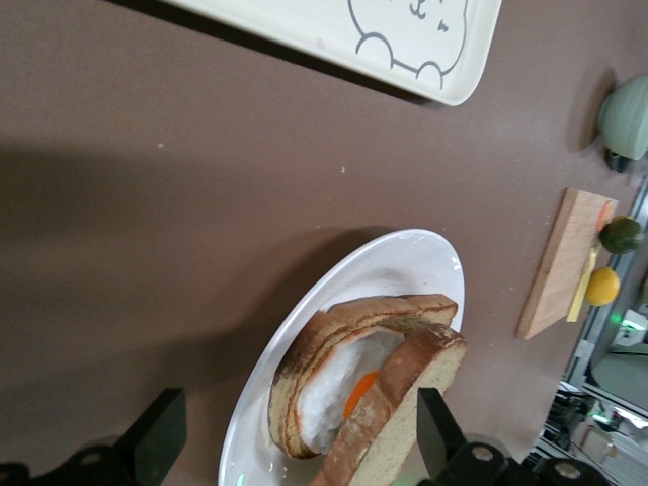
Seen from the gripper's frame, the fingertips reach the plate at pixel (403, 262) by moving 59 millimeters right, 44 millimeters up and 95 millimeters forward.
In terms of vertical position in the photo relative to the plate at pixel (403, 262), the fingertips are further down.
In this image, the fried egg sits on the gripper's right.
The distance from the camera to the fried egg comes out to 224 millimeters.
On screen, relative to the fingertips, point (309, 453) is lower.
